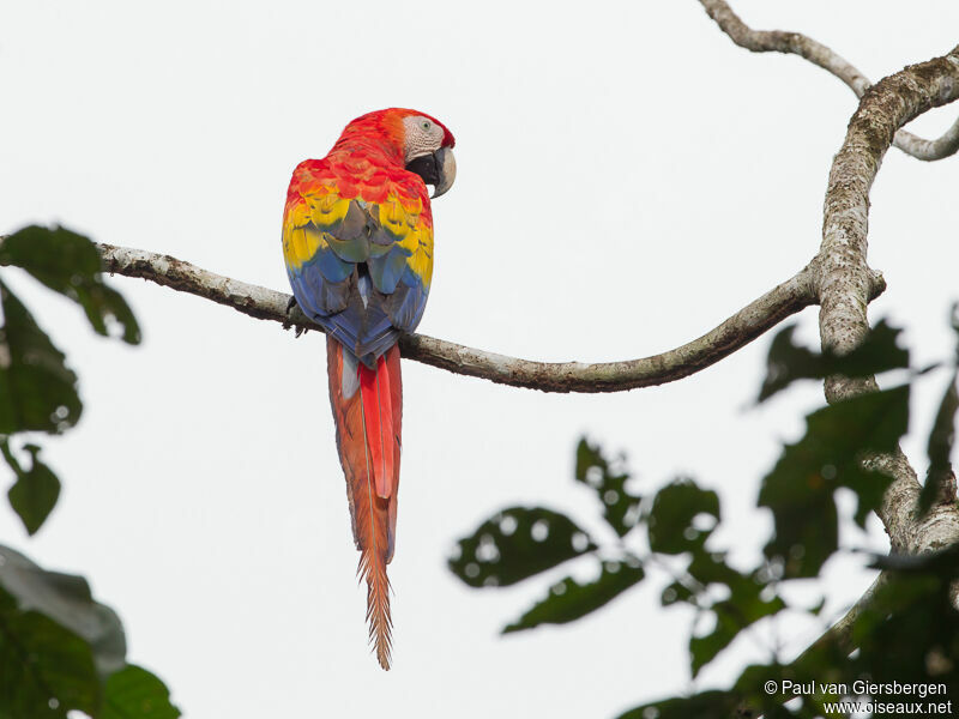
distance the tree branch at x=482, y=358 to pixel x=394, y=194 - 0.4 m
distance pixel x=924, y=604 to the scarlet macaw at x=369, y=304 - 1.3 m
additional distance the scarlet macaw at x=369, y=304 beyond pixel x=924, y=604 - 1.2 m
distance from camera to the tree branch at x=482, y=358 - 2.2 m
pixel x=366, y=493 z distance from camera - 2.1 m
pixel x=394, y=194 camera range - 2.5 m
